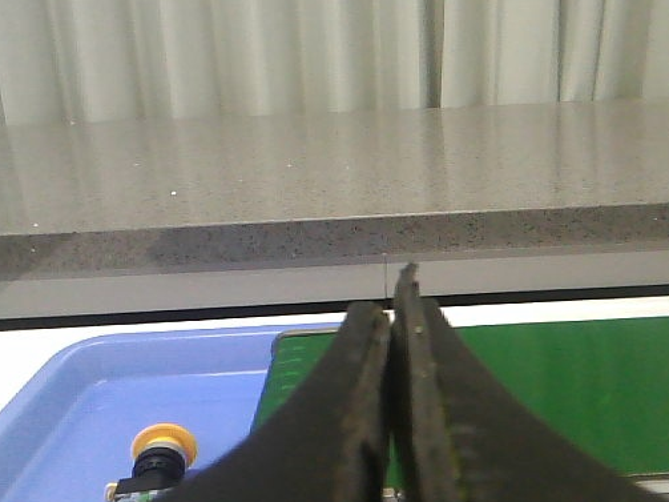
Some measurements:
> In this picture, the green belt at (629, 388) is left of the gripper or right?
Right
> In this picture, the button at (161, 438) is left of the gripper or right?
Left
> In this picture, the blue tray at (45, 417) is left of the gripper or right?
Left
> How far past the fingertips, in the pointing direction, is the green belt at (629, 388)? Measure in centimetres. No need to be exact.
21 cm
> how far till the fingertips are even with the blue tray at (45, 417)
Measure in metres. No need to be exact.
0.28 m
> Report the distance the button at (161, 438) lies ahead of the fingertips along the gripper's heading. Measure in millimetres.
226 mm
